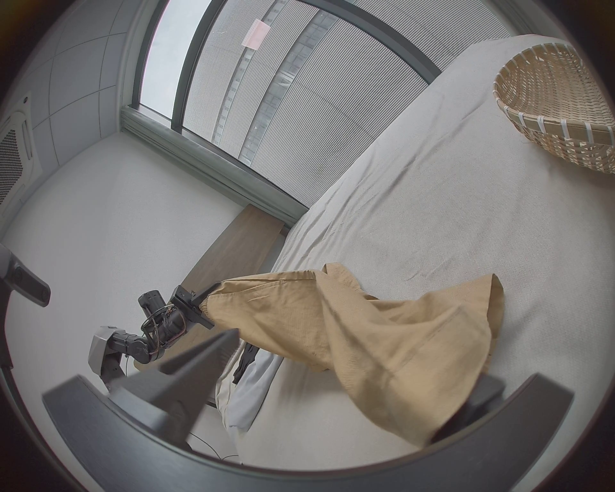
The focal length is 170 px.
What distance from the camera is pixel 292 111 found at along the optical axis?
1.007 metres

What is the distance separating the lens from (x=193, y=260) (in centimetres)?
101.3

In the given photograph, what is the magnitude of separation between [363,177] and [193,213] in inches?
50.18

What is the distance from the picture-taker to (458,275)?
150 millimetres

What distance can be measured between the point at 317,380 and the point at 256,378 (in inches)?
9.46

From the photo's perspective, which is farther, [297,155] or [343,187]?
[297,155]

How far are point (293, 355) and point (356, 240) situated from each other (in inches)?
11.77

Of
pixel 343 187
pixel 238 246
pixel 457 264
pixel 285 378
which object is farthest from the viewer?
pixel 238 246

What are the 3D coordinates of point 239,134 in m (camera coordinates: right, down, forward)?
(-0.585, -0.973, 1.219)

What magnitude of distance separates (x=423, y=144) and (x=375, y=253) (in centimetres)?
34.3

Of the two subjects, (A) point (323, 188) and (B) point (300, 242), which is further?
(A) point (323, 188)

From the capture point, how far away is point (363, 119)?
0.923 m

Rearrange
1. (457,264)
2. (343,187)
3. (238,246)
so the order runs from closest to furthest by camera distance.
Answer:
(457,264) → (343,187) → (238,246)

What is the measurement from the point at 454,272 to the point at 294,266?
64.9cm

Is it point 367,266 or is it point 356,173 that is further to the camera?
point 356,173

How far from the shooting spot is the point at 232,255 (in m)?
1.153

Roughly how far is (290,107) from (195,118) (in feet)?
3.184

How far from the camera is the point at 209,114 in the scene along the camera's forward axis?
1.114m

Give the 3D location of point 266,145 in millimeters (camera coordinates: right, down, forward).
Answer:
(-340, -842, 1245)

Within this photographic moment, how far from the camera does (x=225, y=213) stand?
1361 millimetres

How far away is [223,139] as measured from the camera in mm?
1276

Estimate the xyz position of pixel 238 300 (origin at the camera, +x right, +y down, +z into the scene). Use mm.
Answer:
(-121, 97, 276)

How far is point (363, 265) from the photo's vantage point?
338 millimetres
